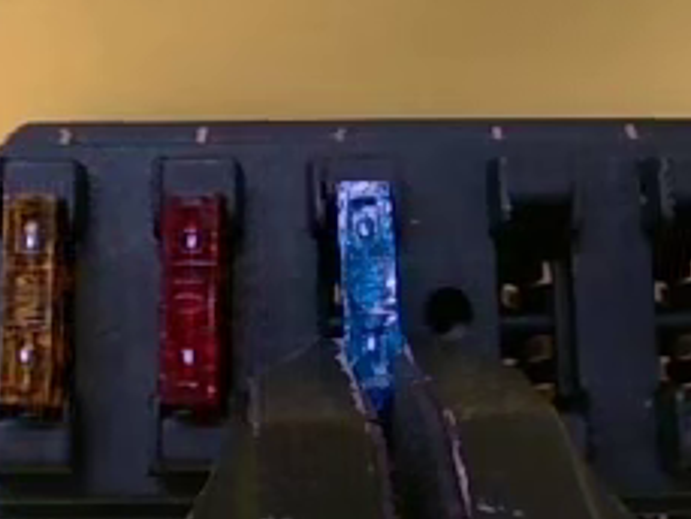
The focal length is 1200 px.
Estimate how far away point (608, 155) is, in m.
0.116
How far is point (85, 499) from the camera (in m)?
0.110
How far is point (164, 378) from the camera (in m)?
0.108
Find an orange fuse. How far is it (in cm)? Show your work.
Pixel: (28, 297)
Opposite edges: (29, 414), (38, 194)
Span in the image = sqrt((38 - 29)**2 + (414 - 194)**2) = 220 px
Real span ~ 2.1 cm
Depth = focal length * real span / span in the image = 1200 * 2.1 / 220 = 11.5 cm
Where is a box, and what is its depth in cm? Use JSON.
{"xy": [423, 345], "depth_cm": 10.2}
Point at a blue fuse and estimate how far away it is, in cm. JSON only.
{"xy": [360, 251], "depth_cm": 10.9}
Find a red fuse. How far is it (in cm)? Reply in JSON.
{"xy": [188, 297], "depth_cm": 10.9}
